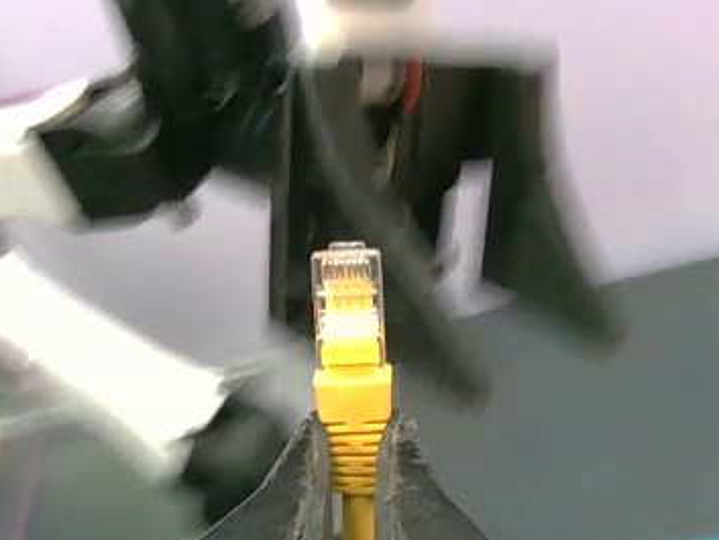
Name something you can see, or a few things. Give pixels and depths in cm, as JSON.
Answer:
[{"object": "plug", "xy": [349, 290], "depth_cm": 14.3}]

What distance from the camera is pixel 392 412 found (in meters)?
0.14

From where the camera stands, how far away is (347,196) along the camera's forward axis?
0.26 meters

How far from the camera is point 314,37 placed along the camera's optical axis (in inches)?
11.23

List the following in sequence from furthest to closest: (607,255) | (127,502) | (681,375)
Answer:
(607,255)
(127,502)
(681,375)

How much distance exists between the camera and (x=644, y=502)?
0.49 m

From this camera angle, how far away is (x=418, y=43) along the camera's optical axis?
0.31m

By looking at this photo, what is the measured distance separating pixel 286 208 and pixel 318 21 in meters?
0.07

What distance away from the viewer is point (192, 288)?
0.85m

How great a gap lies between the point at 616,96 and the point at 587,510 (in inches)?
15.74

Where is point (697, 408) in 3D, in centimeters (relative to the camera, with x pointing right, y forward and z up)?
(23.4, 54.2, -9.6)

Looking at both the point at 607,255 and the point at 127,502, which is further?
the point at 607,255

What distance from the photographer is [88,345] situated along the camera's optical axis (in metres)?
0.55

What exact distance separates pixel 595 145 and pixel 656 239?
0.415 ft

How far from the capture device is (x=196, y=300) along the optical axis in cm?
85.9

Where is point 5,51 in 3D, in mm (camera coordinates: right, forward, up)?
(-309, 728, 189)

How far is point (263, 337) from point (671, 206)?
1.456 feet

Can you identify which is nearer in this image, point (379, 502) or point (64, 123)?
point (379, 502)
